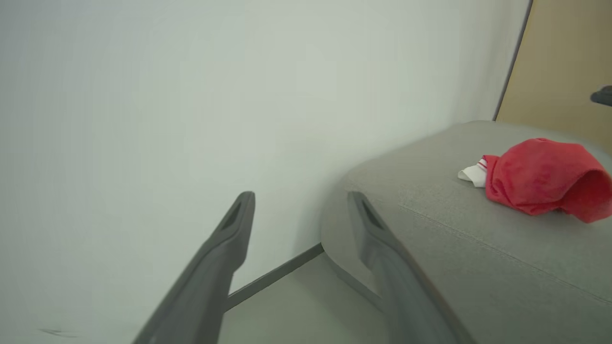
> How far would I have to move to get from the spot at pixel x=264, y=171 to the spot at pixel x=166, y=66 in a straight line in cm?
approx. 25.6 cm
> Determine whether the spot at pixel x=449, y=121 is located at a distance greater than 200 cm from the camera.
no
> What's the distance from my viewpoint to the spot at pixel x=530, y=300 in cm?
approx. 29.7 cm
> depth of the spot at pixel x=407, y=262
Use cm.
approx. 7.0 cm
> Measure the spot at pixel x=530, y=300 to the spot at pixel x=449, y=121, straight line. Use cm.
approx. 87.6 cm
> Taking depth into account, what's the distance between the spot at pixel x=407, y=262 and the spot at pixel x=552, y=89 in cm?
approx. 174.0 cm
